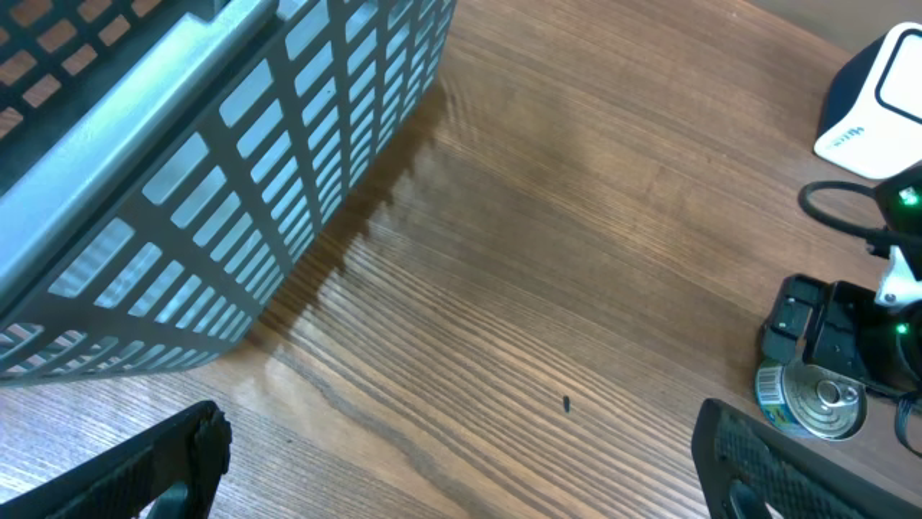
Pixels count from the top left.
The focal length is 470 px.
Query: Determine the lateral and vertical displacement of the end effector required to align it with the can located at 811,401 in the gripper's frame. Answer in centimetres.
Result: Move 27.0 centimetres right and 18.2 centimetres down.
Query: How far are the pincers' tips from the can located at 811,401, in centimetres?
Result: 38.4 centimetres away.
